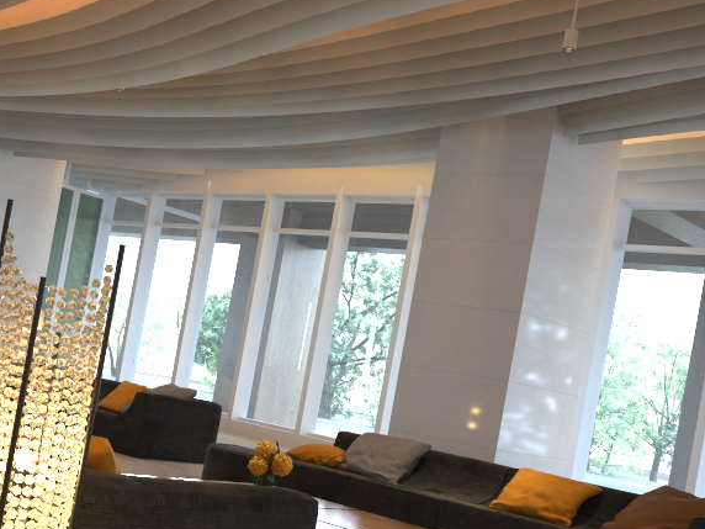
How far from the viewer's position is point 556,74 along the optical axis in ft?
28.5

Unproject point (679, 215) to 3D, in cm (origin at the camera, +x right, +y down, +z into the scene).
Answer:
(349, -51, 1193)

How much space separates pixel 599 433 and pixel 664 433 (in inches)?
29.5

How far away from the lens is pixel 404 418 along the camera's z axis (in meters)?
10.4

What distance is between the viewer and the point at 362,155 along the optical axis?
498 inches

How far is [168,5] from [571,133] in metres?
3.70

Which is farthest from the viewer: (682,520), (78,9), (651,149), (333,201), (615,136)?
(333,201)

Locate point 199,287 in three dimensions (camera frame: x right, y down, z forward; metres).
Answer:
(-2.35, 0.36, 16.71)

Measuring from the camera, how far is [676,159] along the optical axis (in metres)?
11.5

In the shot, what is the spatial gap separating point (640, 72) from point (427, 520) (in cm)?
353

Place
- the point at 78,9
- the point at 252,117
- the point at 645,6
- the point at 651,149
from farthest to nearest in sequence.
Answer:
the point at 252,117, the point at 651,149, the point at 78,9, the point at 645,6

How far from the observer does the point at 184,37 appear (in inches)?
395

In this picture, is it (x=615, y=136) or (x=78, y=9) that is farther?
(x=78, y=9)

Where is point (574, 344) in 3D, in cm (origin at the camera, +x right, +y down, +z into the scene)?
(213, 77, 1055)

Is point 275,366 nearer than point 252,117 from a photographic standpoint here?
No

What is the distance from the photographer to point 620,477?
38.4 ft

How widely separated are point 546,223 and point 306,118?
3224mm

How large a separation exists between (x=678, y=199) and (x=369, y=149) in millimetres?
3374

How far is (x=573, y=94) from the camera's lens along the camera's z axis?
8958 millimetres

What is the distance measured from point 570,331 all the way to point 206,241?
7.70 meters

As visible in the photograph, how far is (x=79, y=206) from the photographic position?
1811 cm

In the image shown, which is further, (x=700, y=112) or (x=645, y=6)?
(x=700, y=112)

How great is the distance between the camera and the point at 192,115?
1187 centimetres
